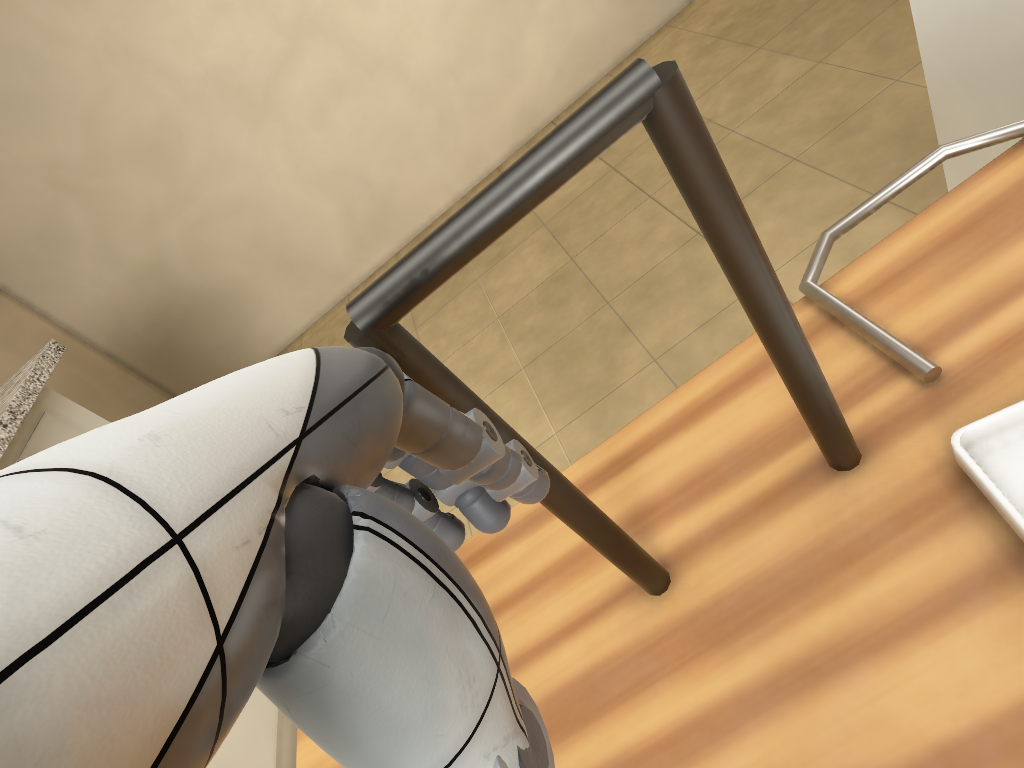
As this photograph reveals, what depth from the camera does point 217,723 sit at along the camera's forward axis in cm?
6.3

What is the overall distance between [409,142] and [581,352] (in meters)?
1.589

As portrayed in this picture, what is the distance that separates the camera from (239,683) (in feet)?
0.214

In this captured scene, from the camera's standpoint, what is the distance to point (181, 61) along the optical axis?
2.454m

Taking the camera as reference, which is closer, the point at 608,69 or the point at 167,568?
the point at 167,568

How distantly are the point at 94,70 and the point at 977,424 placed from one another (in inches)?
119.98

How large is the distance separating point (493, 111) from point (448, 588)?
306.0cm

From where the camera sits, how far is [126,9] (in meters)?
2.321

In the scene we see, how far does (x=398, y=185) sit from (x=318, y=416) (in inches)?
119.79

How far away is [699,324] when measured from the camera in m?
1.615

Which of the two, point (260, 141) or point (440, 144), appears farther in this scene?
point (440, 144)

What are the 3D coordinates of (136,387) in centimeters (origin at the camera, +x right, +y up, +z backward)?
(-186.2, -1.7, -307.4)

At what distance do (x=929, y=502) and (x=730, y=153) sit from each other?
6.154 ft

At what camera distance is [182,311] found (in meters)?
3.020

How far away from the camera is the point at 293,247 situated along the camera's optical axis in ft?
9.785

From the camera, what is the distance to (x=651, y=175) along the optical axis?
2.167 m

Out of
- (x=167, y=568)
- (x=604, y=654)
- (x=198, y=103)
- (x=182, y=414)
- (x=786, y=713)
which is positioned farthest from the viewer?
(x=198, y=103)

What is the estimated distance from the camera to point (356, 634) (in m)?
0.080

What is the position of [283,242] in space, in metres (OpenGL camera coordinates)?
(-1.090, 0.675, -2.957)

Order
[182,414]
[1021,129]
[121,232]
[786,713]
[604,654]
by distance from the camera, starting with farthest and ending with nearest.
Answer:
[121,232]
[1021,129]
[604,654]
[786,713]
[182,414]

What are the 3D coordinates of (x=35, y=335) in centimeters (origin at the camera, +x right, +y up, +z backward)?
(-211.4, 21.5, -275.0)

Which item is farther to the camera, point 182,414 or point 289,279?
point 289,279

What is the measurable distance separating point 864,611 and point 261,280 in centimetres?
311.6
